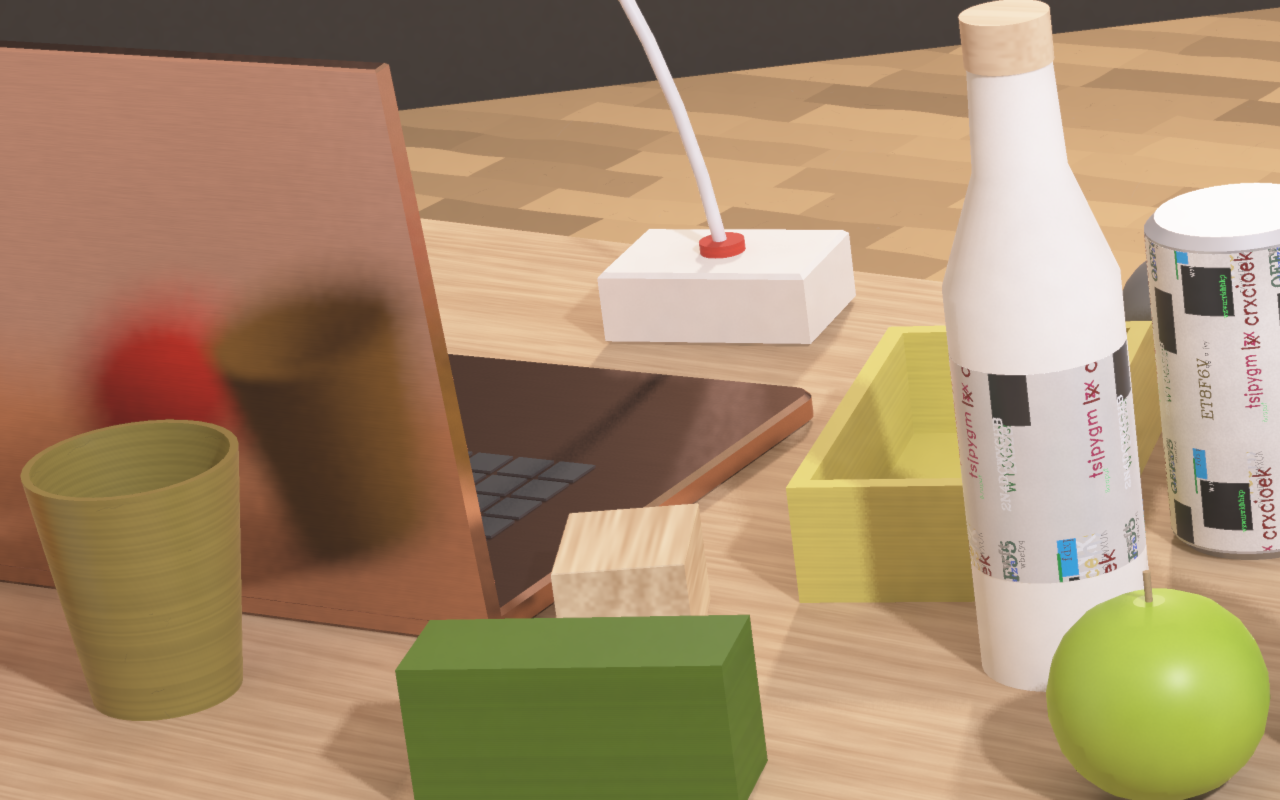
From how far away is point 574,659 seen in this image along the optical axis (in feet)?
5.401

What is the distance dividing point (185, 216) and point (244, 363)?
0.058 m

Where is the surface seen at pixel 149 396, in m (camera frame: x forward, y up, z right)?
(1.836, 0.001, -0.179)

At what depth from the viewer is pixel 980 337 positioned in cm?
166.9

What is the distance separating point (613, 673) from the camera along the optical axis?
163.7 centimetres

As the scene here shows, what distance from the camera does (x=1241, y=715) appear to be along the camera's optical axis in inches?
62.45

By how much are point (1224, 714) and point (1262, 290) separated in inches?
8.76

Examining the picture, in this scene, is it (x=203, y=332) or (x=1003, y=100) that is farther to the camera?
(x=203, y=332)

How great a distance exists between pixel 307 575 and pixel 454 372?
0.768 ft

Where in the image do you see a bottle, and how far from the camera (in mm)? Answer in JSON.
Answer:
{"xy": [1036, 363], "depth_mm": 1665}

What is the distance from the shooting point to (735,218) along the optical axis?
4384 mm

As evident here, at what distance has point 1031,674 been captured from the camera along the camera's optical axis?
1.707 metres

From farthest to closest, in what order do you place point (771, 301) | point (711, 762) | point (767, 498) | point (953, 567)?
point (771, 301) > point (767, 498) > point (953, 567) > point (711, 762)

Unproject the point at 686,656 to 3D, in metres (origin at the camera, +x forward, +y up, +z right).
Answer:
(1.637, -0.083, 0.015)

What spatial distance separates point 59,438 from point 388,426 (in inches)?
6.12

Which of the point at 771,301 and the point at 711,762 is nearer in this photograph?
the point at 711,762

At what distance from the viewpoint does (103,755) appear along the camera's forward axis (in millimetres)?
1755

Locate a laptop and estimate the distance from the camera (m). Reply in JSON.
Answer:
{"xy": [306, 341], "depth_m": 1.783}

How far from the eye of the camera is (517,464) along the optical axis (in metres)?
1.939
